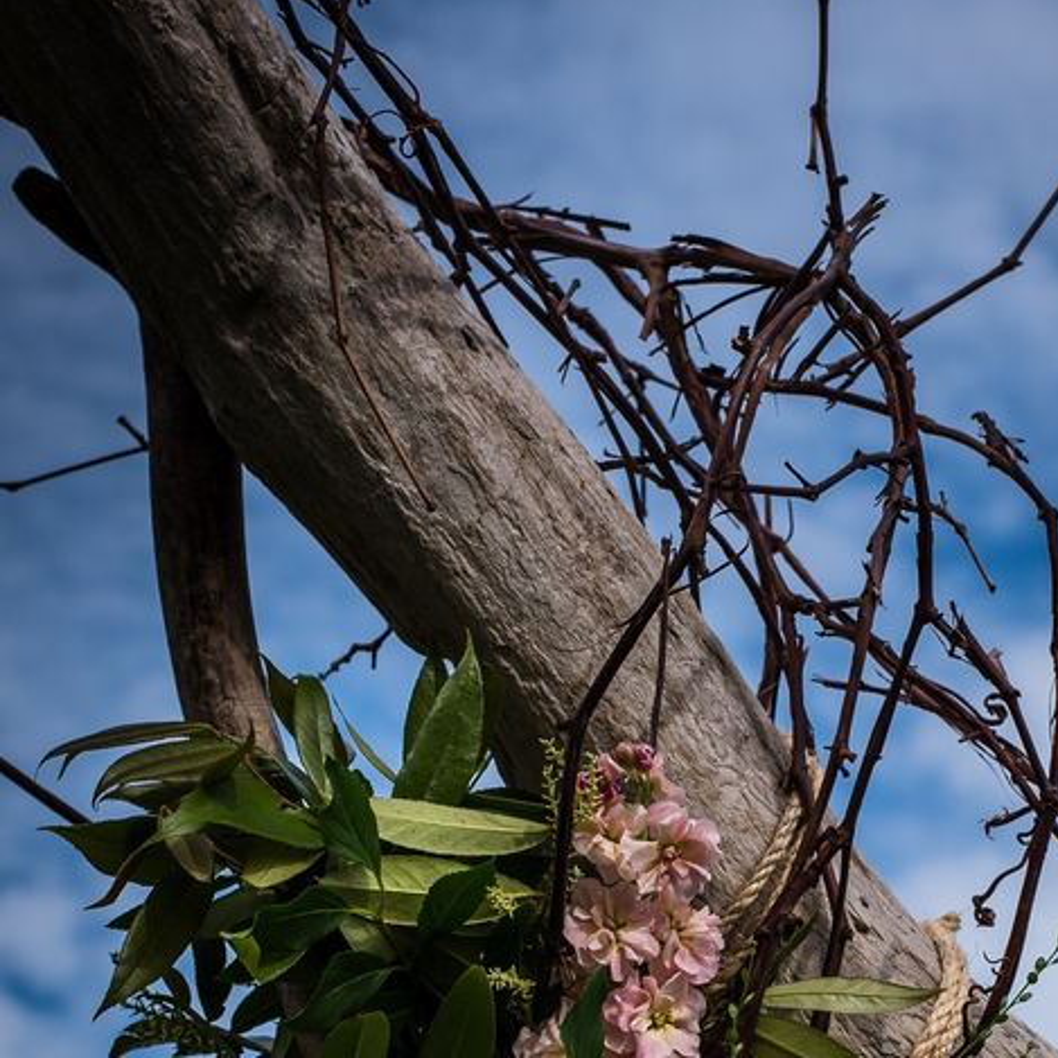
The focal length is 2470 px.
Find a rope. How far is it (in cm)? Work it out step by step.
Position in the image: (763, 883)
Opposite edges: (713, 989), (815, 761)
Size in pixels = √((815 - 713)² + (989 - 761)²) = 250 px
Real size ≈ 10.7 cm
Depth = focal length × real size / size in pixels = 2470 × 10.7 / 250 = 105.7 cm
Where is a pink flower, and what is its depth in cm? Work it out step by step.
Position in the image: (610, 928)
Opposite edges: (576, 885), (639, 962)
Size in pixels = √((639 - 576)² + (962 - 885)²) = 99 px
Real size ≈ 4.0 cm
Depth = focal length × real size / size in pixels = 2470 × 4.0 / 99 = 99.8 cm
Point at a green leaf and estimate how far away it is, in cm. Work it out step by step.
Position in the image: (407, 887)
Opposite edges: (321, 883), (535, 894)
Size in pixels = √((535 - 321)² + (894 - 883)²) = 214 px
Real size ≈ 8.8 cm
Depth = focal length × real size / size in pixels = 2470 × 8.8 / 214 = 101.6 cm
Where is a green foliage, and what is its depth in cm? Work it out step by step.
Position in the image: (445, 738)
Opposite edges: (427, 799), (470, 644)
Size in pixels = √((470 - 427)² + (799 - 644)²) = 161 px
Real size ≈ 6.8 cm
Depth = focal length × real size / size in pixels = 2470 × 6.8 / 161 = 104.3 cm
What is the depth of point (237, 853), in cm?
103.2
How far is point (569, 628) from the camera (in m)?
1.08
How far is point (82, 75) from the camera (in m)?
1.06
